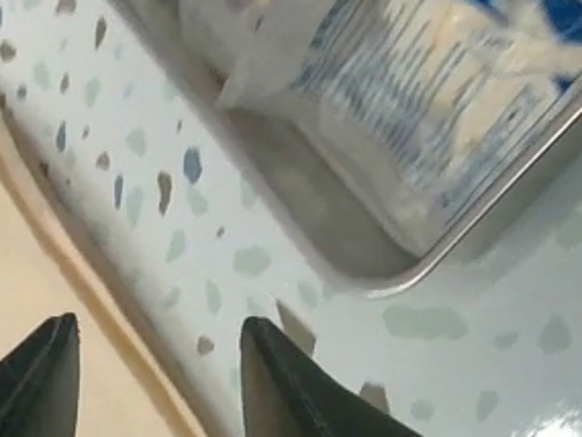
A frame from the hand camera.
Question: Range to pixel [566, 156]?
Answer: 263 mm

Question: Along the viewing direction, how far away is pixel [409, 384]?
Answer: 297 mm

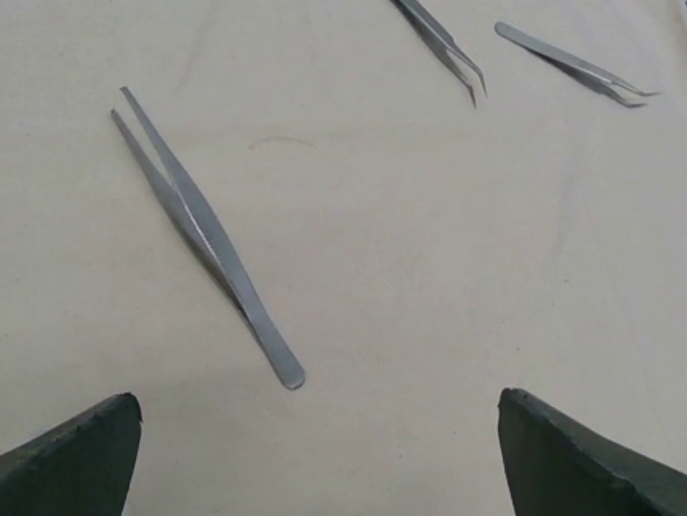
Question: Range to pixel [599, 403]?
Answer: 303 mm

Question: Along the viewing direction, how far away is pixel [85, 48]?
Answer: 267 mm

